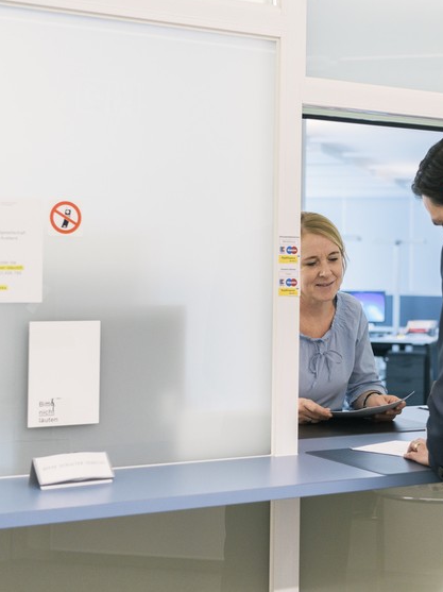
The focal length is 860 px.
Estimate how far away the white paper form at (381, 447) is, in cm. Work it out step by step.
Edge pixels: (352, 448), (408, 448)
Physical size ≈ 14.5 cm
Size in the image = 408 - 352 = 56 px
Distance = focal length * physical size / size in the image = 860 * 14.5 / 56 = 222.7 cm
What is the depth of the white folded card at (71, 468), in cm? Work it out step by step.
Edge pixels: (29, 475), (112, 466)
Physical size ≈ 17.7 cm
Size in the image = sqrt((112 - 29)^2 + (475 - 466)^2) = 83 px
Distance = focal length * physical size / size in the image = 860 * 17.7 / 83 = 183.4 cm
